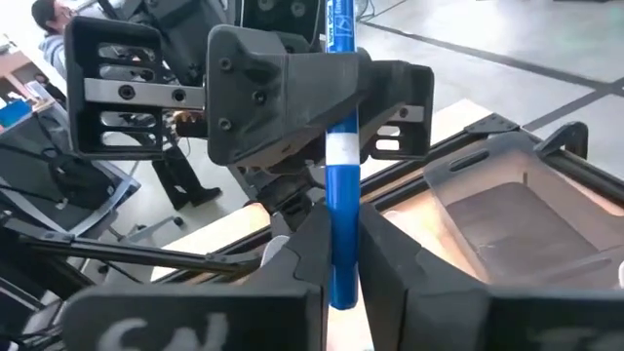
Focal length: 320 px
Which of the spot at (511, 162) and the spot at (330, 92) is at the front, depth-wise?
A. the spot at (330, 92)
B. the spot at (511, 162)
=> A
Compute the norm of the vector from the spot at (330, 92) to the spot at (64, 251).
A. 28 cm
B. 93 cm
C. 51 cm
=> C
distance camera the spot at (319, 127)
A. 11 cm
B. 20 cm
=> A
